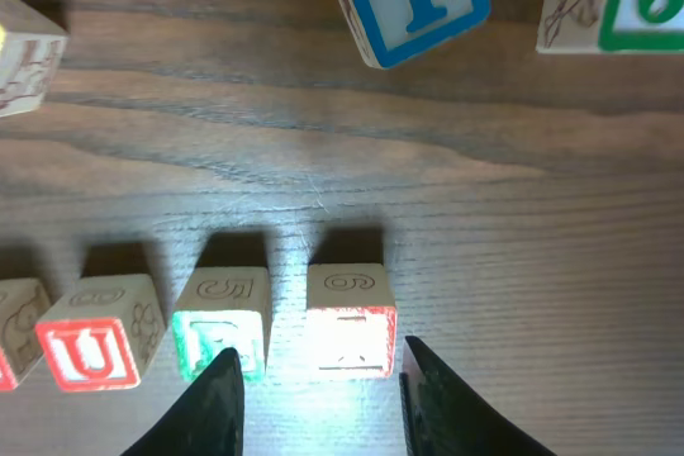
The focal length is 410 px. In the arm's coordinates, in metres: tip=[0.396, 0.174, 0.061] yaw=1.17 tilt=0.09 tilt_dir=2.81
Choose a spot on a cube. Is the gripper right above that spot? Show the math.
Cube: pixel (101, 328)
Going straight down, the gripper lands at: (311, 261)
Offset right in the image ≈ -0.070 m
Offset up in the image ≈ -0.013 m
Image right, in the arm's axes = (cos(yaw), sin(yaw)) = (cos(1.17), sin(1.17)) = (0.390, 0.921)
Image up, in the arm's axes = (-sin(yaw), cos(yaw)) = (-0.921, 0.390)
Move = offset right × image right + offset up × image up = -0.070 × (0.390, 0.921) + (-0.013) × (-0.921, 0.390) = (-0.015, -0.070) m
Goal = tip + move = (0.396, 0.174) + (-0.015, -0.070) = (0.381, 0.104) m
Distance to move = √((-0.015)² + (-0.070)²) = 0.072 m
Lined up (within 0.02 m)? 0.072 ≥ 0.02, so no
